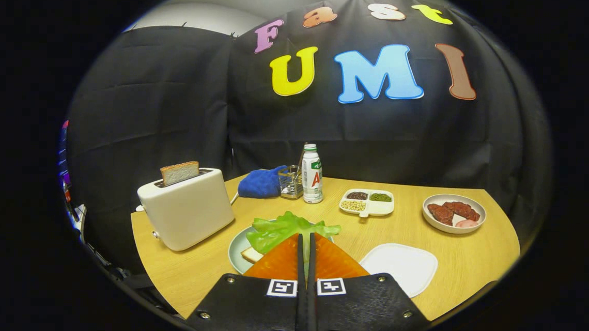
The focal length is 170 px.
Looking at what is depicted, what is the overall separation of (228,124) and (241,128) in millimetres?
161

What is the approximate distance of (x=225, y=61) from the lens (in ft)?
3.260

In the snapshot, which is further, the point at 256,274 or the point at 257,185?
the point at 257,185

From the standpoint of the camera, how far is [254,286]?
60mm

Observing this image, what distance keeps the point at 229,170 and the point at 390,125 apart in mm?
1102

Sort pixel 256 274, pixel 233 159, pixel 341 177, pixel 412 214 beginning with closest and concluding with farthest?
pixel 256 274, pixel 412 214, pixel 341 177, pixel 233 159

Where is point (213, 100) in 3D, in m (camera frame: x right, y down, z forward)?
(-0.580, -0.522, 1.010)

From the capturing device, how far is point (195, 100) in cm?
90.8

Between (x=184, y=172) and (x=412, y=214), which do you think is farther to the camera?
(x=412, y=214)

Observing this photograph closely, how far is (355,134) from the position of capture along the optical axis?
2.149 feet

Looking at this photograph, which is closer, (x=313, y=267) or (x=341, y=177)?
(x=313, y=267)

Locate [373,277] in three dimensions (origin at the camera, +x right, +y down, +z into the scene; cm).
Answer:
(3.9, 6.6, 6.0)

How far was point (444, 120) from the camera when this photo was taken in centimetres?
43.0

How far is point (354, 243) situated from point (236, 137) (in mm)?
1035

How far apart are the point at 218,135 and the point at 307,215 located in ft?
3.114

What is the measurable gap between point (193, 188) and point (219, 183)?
76 mm

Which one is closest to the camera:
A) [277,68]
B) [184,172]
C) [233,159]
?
[184,172]

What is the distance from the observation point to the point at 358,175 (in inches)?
27.31

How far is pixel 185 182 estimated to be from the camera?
30.2 centimetres

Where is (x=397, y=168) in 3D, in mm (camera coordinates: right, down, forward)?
(412, 10, 594)

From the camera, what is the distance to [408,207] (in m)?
0.407

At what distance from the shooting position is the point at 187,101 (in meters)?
0.869

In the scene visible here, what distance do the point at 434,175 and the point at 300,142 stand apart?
64.1 centimetres
